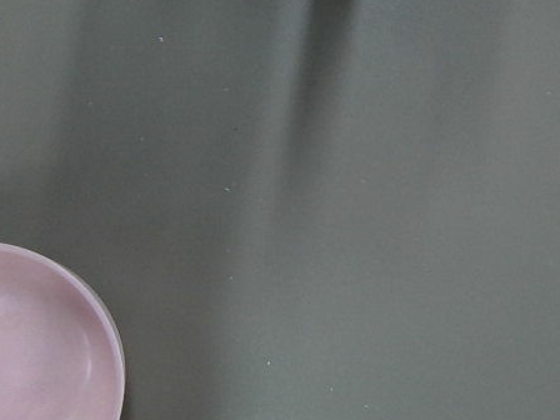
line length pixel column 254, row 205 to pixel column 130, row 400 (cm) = 13
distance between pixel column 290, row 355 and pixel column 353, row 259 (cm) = 7
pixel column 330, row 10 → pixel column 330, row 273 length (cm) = 15
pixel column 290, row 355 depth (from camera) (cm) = 33
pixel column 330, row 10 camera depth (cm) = 33
